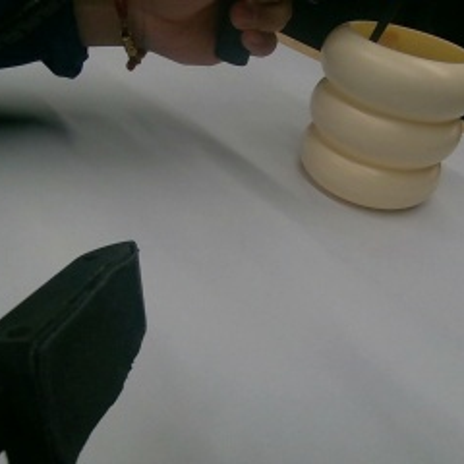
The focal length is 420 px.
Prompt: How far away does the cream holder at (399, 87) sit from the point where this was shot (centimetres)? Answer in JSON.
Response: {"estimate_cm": 23.1}

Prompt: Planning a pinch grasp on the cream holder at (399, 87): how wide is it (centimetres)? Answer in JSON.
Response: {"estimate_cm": 9.5}

